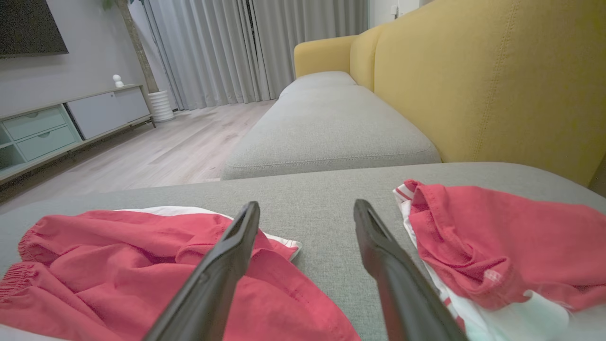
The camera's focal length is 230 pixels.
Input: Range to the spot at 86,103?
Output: The spot at 86,103 sits about 1.890 m away.
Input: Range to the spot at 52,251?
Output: The spot at 52,251 sits about 0.220 m away.
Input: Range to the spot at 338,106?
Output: The spot at 338,106 sits about 0.840 m away.
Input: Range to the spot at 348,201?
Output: The spot at 348,201 sits about 0.295 m away.
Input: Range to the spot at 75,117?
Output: The spot at 75,117 sits about 1.801 m away.
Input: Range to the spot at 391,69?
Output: The spot at 391,69 sits about 1.015 m away.
